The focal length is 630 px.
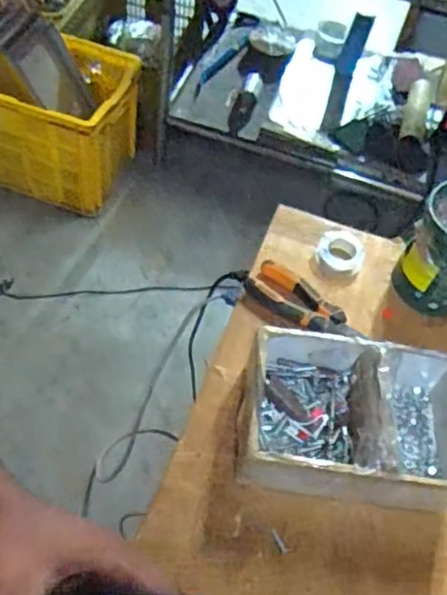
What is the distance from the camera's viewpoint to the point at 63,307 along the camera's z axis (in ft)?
5.423

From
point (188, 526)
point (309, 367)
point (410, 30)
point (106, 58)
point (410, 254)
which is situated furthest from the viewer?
point (106, 58)

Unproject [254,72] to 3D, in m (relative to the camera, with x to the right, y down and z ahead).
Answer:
(0.087, -0.646, 1.870)

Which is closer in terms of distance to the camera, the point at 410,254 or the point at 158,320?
the point at 410,254

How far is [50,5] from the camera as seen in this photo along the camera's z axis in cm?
205.8

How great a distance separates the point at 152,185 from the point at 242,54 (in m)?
0.507

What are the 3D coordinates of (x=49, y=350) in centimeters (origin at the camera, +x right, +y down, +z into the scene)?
(-43.4, 13.6, 153.8)

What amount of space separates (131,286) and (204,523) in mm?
1178

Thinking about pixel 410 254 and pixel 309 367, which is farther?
pixel 410 254

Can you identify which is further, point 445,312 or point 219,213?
point 219,213

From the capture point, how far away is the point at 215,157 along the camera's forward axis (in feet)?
6.183

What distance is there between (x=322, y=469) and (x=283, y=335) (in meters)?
0.149

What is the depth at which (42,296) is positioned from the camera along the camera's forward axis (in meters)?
1.666

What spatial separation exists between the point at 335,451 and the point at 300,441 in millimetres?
37

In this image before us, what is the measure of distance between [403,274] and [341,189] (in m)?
1.185

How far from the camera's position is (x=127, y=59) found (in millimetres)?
1742

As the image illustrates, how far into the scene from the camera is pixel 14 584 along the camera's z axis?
301 mm

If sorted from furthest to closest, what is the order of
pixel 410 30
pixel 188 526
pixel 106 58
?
pixel 106 58
pixel 410 30
pixel 188 526

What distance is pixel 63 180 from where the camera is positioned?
1763 mm

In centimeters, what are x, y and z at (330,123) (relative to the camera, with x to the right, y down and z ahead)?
(31.9, -52.2, 195.4)

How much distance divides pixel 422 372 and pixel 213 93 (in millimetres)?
1348

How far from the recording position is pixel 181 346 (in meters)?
1.595

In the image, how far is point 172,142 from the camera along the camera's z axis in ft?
6.142
